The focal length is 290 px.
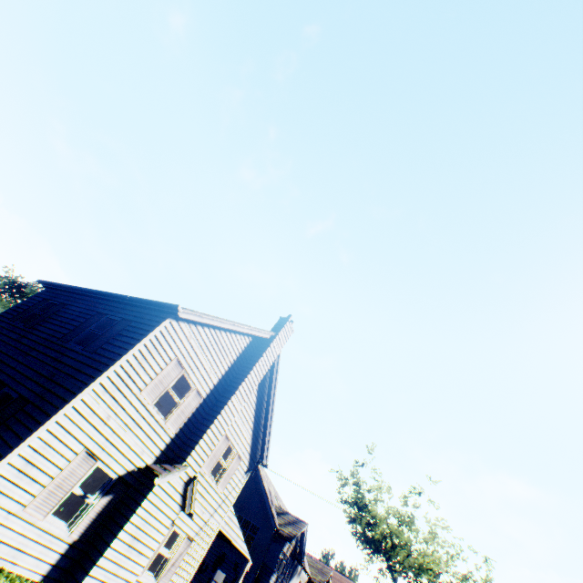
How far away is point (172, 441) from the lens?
10.8m

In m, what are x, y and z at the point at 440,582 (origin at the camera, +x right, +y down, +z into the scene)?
(15.61, 30.50, 30.55)

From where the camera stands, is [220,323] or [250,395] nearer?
[220,323]

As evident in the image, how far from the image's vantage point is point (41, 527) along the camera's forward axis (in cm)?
746

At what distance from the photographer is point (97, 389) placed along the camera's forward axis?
27.2ft

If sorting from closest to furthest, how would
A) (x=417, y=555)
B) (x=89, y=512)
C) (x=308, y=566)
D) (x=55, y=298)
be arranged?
(x=89, y=512), (x=55, y=298), (x=417, y=555), (x=308, y=566)

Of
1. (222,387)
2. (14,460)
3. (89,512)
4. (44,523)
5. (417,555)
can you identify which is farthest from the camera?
(417,555)

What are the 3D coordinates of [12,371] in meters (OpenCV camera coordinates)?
(-9.23, 2.64, 9.64)

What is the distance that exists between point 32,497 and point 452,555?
43.8 metres

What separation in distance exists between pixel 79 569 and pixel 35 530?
1.99 meters

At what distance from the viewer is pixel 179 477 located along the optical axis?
1045cm

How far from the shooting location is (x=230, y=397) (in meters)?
12.5

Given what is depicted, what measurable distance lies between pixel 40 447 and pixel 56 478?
3.49 feet

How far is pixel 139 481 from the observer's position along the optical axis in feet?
32.0

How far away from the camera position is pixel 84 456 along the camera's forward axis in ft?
26.7

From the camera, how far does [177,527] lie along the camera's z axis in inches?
446

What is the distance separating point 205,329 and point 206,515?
833 cm

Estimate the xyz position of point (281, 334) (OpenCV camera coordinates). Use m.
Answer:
(-0.51, 2.30, 15.50)

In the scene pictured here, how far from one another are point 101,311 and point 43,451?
5562 mm

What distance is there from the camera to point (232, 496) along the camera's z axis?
14.2m

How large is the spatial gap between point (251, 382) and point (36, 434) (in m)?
7.84

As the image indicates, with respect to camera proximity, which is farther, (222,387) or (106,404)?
(222,387)
